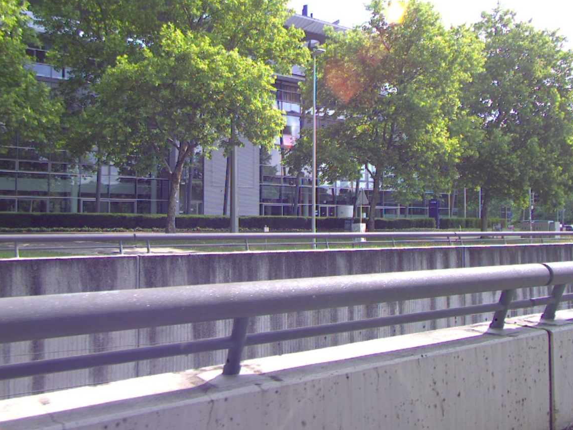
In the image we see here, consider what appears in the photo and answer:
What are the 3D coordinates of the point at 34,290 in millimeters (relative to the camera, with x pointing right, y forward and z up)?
(-4542, 8508, -1306)

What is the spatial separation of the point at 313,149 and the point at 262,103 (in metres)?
11.6

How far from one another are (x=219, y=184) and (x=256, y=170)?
455 cm

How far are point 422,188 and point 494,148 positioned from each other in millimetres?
7868

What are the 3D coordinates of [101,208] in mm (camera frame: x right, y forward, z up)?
(-12152, 31354, 372)

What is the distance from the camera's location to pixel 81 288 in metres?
8.93

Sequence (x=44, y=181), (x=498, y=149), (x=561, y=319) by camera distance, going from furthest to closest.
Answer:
(x=44, y=181)
(x=498, y=149)
(x=561, y=319)

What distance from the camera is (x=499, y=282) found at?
55.6ft

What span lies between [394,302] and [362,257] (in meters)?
1.70

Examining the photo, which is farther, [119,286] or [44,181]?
[44,181]

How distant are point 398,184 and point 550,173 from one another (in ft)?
43.8

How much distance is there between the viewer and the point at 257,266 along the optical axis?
11360 millimetres

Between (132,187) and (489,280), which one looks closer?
(489,280)

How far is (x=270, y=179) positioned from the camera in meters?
54.2

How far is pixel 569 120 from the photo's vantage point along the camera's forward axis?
39.0 meters

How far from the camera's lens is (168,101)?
795 inches

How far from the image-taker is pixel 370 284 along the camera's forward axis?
44.4 ft

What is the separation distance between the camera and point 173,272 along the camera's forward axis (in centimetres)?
1010

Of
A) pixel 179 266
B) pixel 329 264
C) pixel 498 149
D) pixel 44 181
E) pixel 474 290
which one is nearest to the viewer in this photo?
pixel 179 266

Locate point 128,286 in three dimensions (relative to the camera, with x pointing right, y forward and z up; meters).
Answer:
(-3.13, 9.52, -1.35)

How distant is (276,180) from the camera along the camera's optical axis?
54.6 m

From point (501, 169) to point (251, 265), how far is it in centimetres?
2867

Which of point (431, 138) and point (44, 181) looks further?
point (44, 181)
